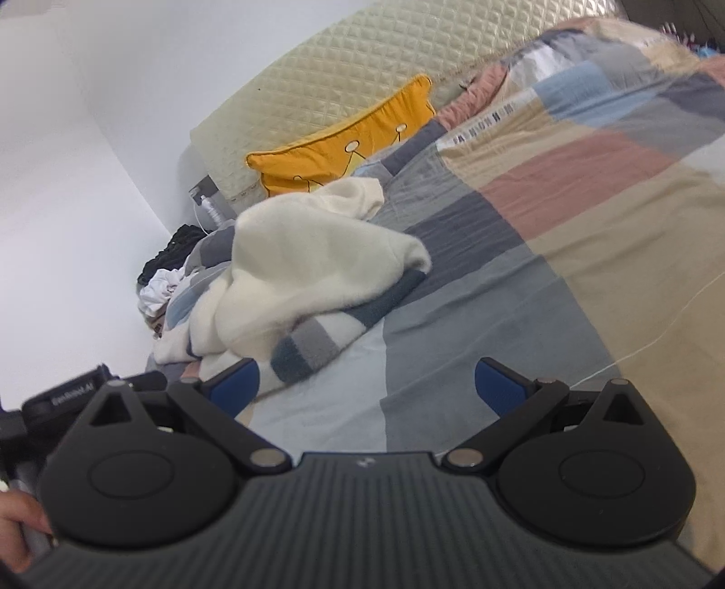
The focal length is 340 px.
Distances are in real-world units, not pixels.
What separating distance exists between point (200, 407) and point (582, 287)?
25.2 centimetres

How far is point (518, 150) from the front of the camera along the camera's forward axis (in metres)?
0.49

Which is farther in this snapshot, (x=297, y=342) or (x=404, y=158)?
(x=404, y=158)

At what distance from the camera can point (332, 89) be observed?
39.89 inches

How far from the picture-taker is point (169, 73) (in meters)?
1.09

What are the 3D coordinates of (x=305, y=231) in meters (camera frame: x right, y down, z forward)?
(-0.091, -0.074, 0.483)

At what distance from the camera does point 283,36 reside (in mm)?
1015

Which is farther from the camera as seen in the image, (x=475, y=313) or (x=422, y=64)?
(x=422, y=64)

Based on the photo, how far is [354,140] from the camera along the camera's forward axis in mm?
946

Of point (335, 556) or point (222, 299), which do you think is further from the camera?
point (222, 299)

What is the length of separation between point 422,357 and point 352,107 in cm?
101.6

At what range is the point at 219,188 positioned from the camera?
1260 millimetres

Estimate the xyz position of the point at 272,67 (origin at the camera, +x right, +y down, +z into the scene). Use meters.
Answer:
(-0.344, -0.776, 1.003)

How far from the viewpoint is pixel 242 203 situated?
126.5 cm

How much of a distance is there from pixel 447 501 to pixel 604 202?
1.125ft

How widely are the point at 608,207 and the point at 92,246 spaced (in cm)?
164.6

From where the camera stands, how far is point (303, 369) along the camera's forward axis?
0.33 meters

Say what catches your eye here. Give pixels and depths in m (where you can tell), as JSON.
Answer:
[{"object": "pillow", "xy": [345, 145], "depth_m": 0.959}, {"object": "thin white cord", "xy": [657, 340]}, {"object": "sweater", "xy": [308, 263], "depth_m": 0.472}, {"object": "clothes", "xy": [172, 263], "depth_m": 1.260}]
